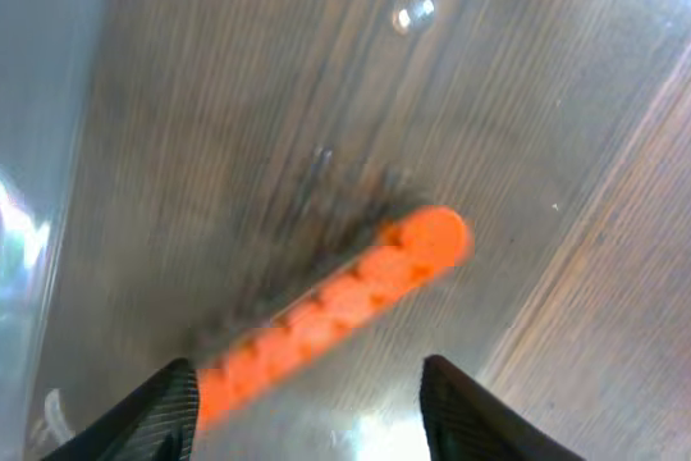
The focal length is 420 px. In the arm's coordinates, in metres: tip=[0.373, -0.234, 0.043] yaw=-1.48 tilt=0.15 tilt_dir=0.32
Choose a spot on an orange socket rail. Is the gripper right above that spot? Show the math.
Orange socket rail: at (422, 245)
Going straight down, the gripper lands at: (314, 305)
Error right in the image ≈ 0.032 m
Error up in the image ≈ 0.020 m
Image right, in the arm's axes = (cos(yaw), sin(yaw)) = (cos(-1.48), sin(-1.48)) = (0.091, -0.996)
Image up, in the arm's axes = (-sin(yaw), cos(yaw)) = (0.996, 0.091)
Move = error right × image right + error up × image up = 0.032 × (0.091, -0.996) + 0.020 × (0.996, 0.091) = (0.023, -0.030) m
Goal = tip + move = (0.373, -0.234) + (0.023, -0.030) = (0.396, -0.264) m
Distance to move = √(0.023² + (-0.030)²) = 0.038 m
Lined up (within 0.02 m)? 0.038 ≥ 0.02, so no
